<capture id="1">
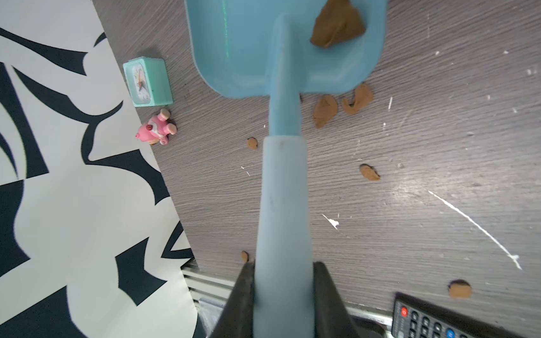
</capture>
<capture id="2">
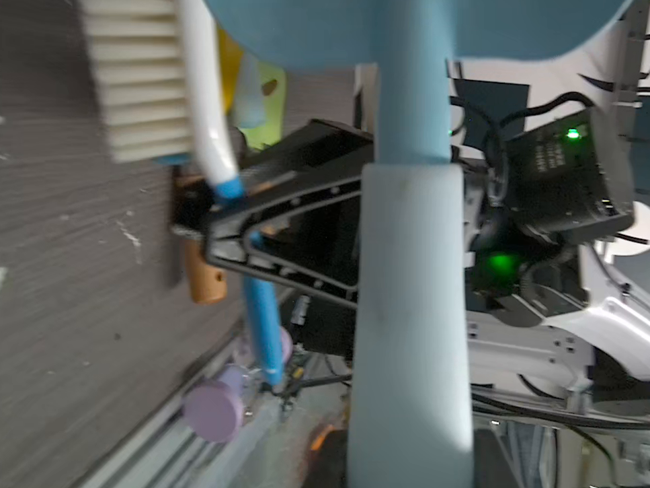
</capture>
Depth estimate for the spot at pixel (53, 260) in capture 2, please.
23.8 centimeters
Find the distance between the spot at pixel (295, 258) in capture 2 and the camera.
17.8 centimeters
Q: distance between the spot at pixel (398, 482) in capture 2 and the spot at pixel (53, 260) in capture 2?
21.6 centimeters
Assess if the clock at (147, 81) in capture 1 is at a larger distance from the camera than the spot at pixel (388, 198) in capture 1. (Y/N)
Y
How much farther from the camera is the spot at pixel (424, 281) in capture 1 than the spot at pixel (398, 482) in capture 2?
12.4 centimeters
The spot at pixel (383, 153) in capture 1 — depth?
17.9 centimeters
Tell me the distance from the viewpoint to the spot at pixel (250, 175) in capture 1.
27.3 centimeters
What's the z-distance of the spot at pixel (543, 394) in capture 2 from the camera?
45.4 centimeters
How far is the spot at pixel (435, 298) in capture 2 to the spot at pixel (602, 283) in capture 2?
28.9 centimeters
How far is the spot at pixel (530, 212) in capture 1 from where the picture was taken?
13.9 centimeters
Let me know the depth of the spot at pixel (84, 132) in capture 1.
38.3 centimeters
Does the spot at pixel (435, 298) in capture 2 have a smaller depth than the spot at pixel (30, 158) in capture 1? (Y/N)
Y
